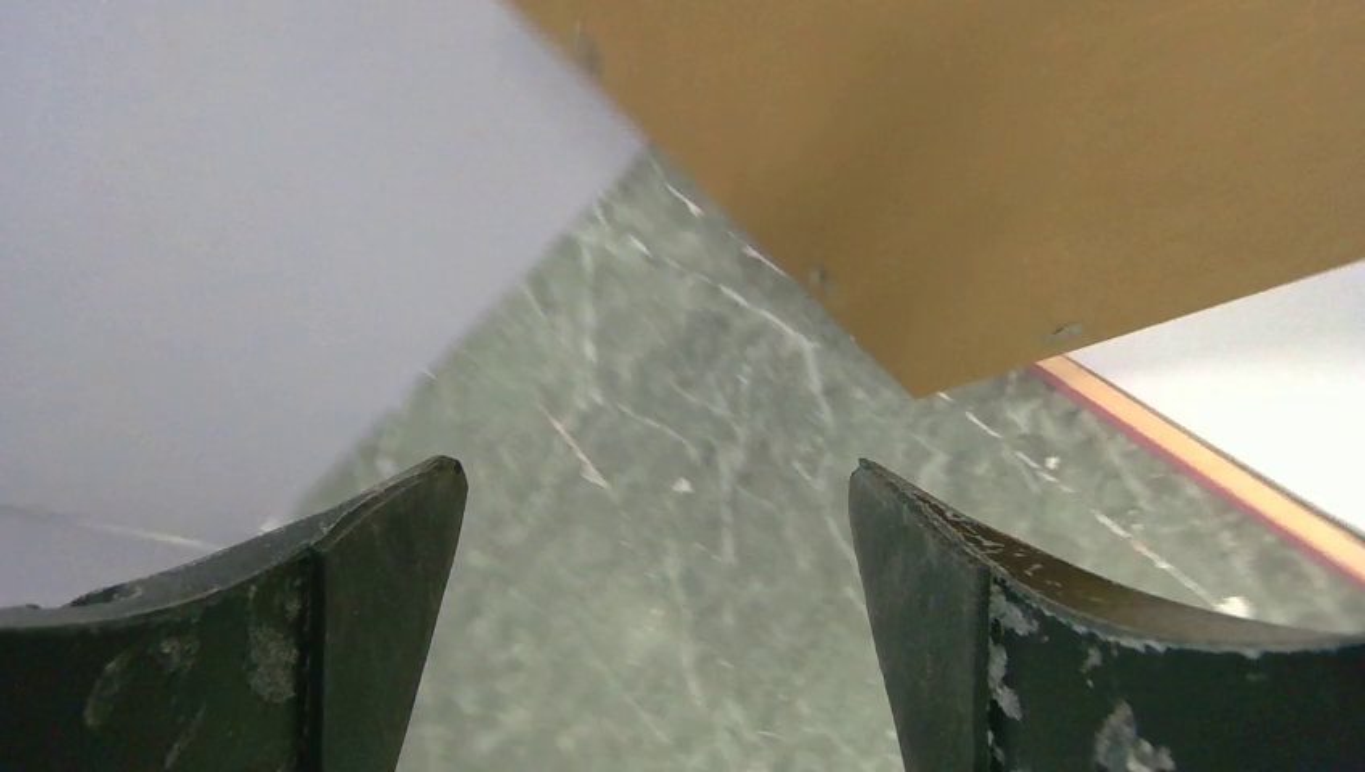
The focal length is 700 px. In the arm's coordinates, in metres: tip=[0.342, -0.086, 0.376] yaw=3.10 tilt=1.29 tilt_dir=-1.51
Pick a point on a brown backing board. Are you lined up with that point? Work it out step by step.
Brown backing board: at (1045, 172)
Where the gripper would land if it went straight down: (843, 609)
Gap right in the picture ≈ 0.122 m
Gap up in the picture ≈ 0.157 m
Picture right, in the arm's axes = (cos(yaw), sin(yaw)) = (cos(3.10), sin(3.10)) = (-0.999, 0.042)
Picture up, in the arm's axes = (-sin(yaw), cos(yaw)) = (-0.042, -0.999)
Move = gap right × picture right + gap up × picture up = 0.122 × (-0.999, 0.042) + 0.157 × (-0.042, -0.999) = (-0.128, -0.152) m
Target = tip + move = (0.342, -0.086) + (-0.128, -0.152) = (0.214, -0.238) m
Length of the move = √((-0.128)² + (-0.152)²) = 0.199 m
Lined up (within 0.02 m)? 0.199 ≥ 0.02, so no
